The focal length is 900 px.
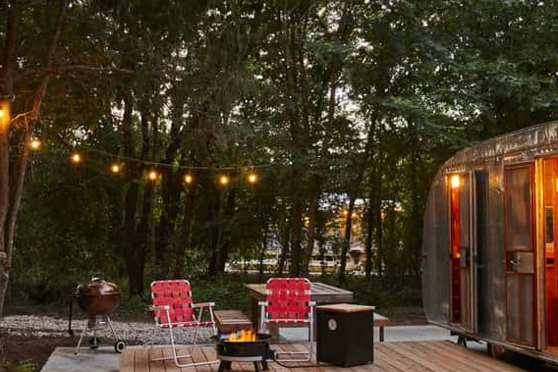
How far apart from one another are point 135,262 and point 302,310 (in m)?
9.08

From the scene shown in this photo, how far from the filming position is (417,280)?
1750 centimetres

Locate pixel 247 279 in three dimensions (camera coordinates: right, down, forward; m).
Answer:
(-0.67, 2.00, 19.28)

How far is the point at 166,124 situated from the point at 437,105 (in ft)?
18.0

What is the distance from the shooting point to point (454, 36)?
1488 centimetres

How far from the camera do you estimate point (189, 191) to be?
705 inches

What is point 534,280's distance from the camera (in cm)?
785

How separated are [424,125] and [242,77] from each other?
4.07 m

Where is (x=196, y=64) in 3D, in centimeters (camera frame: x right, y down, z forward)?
(-94, -140, 1035)

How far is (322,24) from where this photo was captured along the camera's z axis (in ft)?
50.8

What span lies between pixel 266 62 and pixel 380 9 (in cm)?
211

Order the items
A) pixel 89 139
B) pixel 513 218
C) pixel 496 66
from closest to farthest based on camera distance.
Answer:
1. pixel 513 218
2. pixel 496 66
3. pixel 89 139

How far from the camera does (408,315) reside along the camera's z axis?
15258mm

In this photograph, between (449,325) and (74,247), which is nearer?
(449,325)

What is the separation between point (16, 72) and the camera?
8.36 m

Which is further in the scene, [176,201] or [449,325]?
[176,201]

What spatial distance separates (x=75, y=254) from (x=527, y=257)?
1210cm

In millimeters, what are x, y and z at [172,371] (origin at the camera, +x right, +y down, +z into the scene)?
(-946, 1659, 8051)

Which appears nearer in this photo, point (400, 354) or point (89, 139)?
point (400, 354)

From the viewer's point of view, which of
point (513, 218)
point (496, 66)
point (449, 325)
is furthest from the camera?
point (496, 66)

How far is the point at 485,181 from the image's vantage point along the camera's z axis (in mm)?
8800

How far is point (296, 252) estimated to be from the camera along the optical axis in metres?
16.1

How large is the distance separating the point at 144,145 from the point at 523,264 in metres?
10.2
